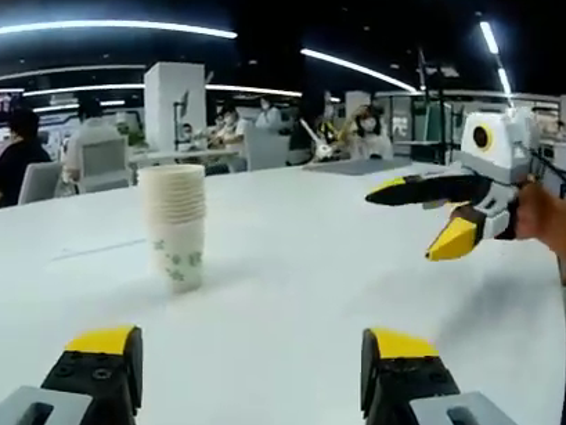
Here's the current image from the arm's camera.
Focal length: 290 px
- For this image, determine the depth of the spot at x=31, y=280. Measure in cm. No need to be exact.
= 28
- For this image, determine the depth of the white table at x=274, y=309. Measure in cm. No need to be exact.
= 28
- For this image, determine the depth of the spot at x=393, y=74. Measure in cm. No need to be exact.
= 511
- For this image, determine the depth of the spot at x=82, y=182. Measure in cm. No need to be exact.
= 195
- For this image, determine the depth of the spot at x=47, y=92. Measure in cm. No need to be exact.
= 426
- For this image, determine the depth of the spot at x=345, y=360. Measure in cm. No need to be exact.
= 20
